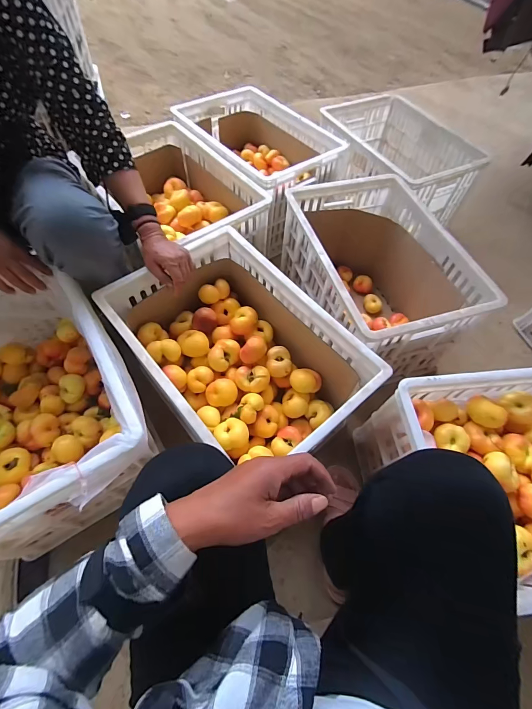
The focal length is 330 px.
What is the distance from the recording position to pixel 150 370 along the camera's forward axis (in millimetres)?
578

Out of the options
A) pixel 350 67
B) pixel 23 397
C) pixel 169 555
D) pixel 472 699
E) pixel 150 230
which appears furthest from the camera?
pixel 350 67

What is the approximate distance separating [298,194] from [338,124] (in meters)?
0.388

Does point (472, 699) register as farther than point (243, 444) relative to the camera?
No

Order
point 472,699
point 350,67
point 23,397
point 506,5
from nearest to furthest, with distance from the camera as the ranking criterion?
1. point 472,699
2. point 23,397
3. point 506,5
4. point 350,67

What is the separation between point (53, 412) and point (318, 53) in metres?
2.466

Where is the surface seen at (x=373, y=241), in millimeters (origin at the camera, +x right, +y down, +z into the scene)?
(312, -329, 948)

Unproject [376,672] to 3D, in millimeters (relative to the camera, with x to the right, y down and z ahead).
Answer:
(125, 361, 370)

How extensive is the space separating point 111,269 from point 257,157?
2.491ft

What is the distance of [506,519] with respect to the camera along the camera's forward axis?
36.2cm

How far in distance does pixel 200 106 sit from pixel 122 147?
2.007ft

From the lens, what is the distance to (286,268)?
1012 millimetres

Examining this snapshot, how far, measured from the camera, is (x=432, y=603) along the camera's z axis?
0.450 meters

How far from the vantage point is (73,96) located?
58.5 centimetres

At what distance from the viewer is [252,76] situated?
6.231ft

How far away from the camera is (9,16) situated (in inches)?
20.13

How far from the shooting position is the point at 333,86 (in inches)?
73.44

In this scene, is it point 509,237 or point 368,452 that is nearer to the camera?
point 368,452

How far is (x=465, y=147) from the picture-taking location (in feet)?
3.371

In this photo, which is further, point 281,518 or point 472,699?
point 472,699

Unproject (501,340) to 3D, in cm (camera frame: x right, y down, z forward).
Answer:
(71.1, -4.4, 98.4)

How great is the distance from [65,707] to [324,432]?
0.412m

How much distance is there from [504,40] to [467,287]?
3.011 feet
